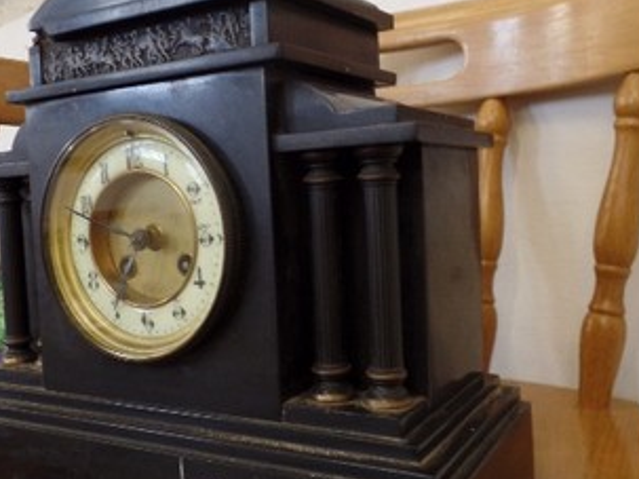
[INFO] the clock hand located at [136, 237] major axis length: 5.6 centimetres
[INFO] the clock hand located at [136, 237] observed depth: 51.4 centimetres
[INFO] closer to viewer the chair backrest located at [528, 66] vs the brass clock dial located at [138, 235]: the brass clock dial
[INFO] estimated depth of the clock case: 47.9 centimetres
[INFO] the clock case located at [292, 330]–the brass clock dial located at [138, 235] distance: 10.8 centimetres
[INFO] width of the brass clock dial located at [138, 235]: 14.2 centimetres
